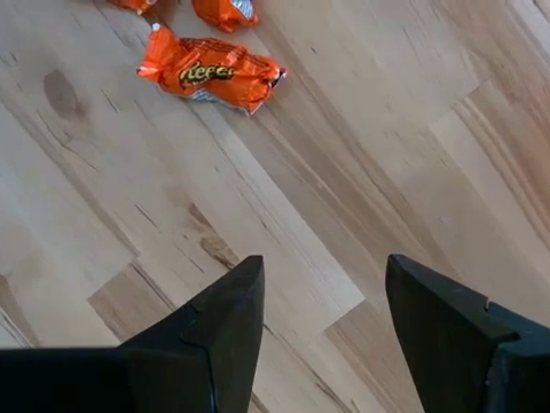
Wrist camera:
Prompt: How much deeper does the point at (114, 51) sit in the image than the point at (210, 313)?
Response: The point at (114, 51) is farther by 5.8in.

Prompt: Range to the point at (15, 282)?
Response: Approximately 9.1in.

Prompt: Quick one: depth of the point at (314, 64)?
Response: It's roughly 8.2in from the lens.

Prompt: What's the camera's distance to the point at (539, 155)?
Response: 7.9in or so.

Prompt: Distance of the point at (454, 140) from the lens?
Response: Looks like 8.1in.

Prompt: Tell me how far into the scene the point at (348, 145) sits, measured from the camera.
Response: Maybe 8.3in.

